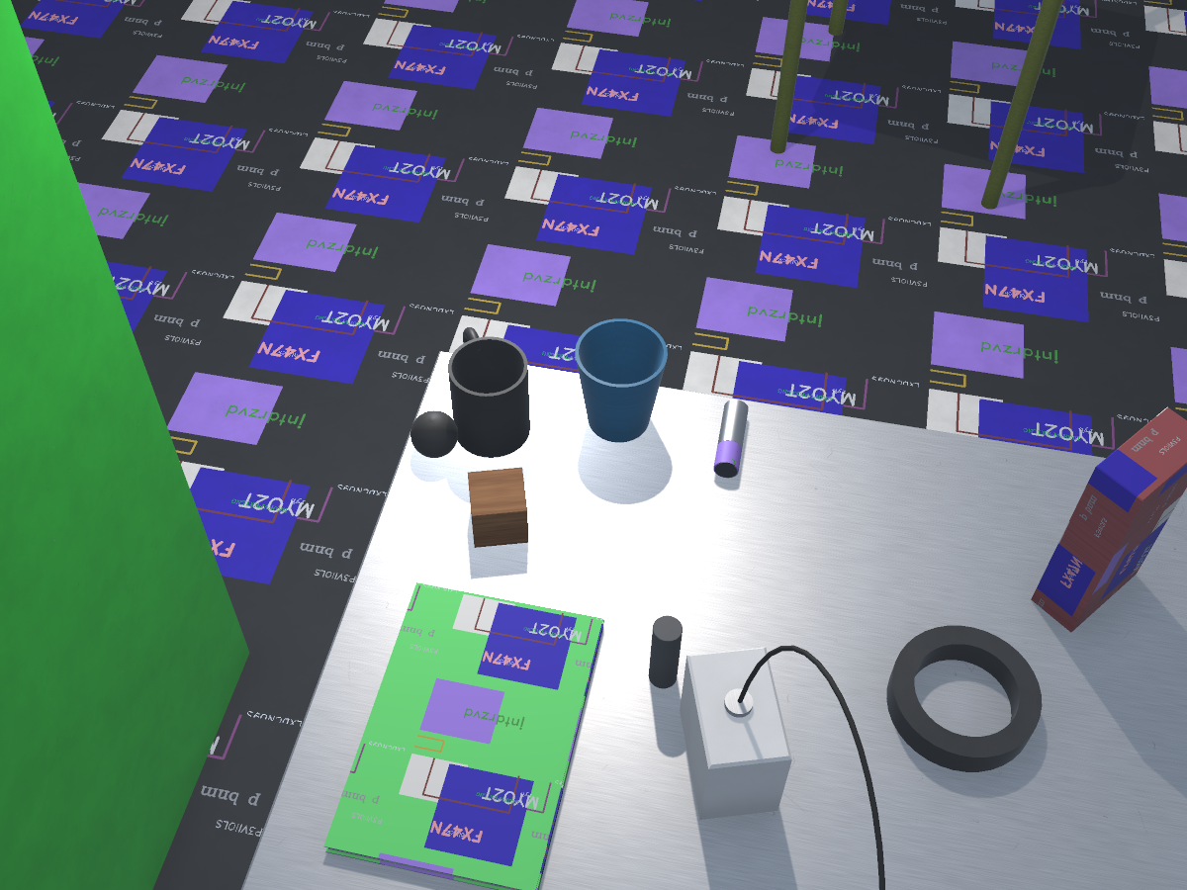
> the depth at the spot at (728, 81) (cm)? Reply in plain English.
Looks like 257.6 cm.
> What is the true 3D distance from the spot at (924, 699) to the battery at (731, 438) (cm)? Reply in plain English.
26.7 cm
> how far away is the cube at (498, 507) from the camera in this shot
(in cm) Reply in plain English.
Roughly 108.0 cm.
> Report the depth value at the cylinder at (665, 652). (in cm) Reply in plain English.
Around 99.0 cm.
